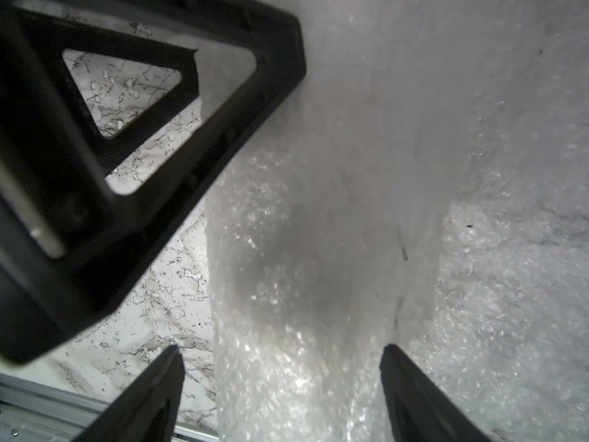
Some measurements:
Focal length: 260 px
[request] How far is it from point (91,94) over to point (441,124) in cm?
[reply] 23.2
[request] Seen from the camera, which is farther off, point (189,313) or point (441,124)?
[reply] point (189,313)
[request] Please verify whether the lens is less than 30 cm from point (447,277). True or false?
[reply] True.
[request] Tell me the distance from the camera to point (91,94). I need it in cm.
[reply] 18.1
[request] Looking at this photo, what's the depth of point (481,224) in cm?
[reply] 15.7
[request] Point (453,276) closer than 29 cm to the lens? True or false?
[reply] True.
